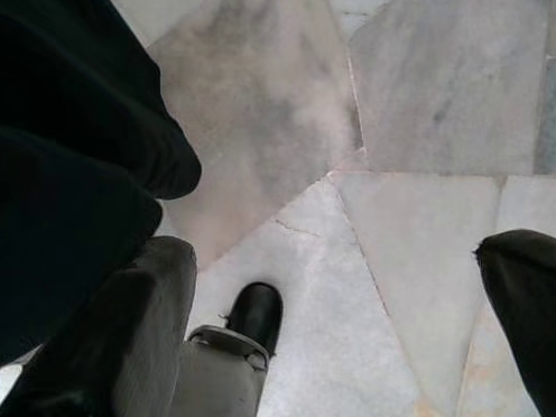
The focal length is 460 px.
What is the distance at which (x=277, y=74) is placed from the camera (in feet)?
2.066

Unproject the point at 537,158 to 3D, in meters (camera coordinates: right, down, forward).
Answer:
(0.368, -0.071, 0.640)

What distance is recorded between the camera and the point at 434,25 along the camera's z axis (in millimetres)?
635

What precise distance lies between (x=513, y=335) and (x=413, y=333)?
0.582m

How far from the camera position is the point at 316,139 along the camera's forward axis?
0.631 metres

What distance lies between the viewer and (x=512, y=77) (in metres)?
0.638

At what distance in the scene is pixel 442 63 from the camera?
635 millimetres

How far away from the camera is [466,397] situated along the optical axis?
638 millimetres

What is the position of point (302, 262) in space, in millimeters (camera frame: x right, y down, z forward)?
(33, 75, 632)

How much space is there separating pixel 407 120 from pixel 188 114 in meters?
0.307

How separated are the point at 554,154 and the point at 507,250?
0.657m

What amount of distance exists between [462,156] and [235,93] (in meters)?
0.331

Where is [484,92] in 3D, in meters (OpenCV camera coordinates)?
(0.293, -0.165, 0.637)

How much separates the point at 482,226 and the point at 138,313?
64.9 cm

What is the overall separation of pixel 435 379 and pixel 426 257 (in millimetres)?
173

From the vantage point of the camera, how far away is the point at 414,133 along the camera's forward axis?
0.634 meters

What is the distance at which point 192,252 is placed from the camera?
0.101 meters

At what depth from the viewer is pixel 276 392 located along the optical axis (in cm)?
63.3
